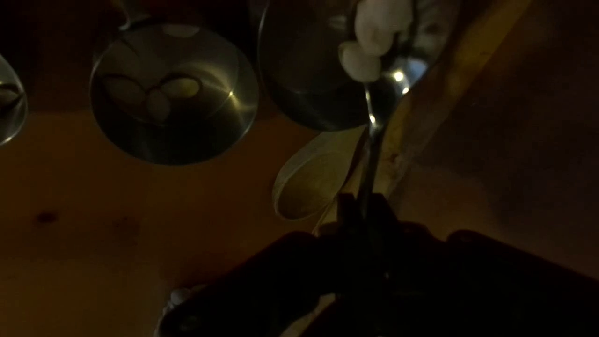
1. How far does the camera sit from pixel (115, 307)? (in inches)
Around 11.4 in.
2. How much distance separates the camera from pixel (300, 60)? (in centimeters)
Around 17.9 cm.
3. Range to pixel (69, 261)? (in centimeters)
Around 23.5 cm.
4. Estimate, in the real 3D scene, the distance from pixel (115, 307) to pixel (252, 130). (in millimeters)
Around 201 mm.
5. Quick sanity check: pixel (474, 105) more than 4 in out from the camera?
Yes.
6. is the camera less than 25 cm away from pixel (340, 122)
Yes.
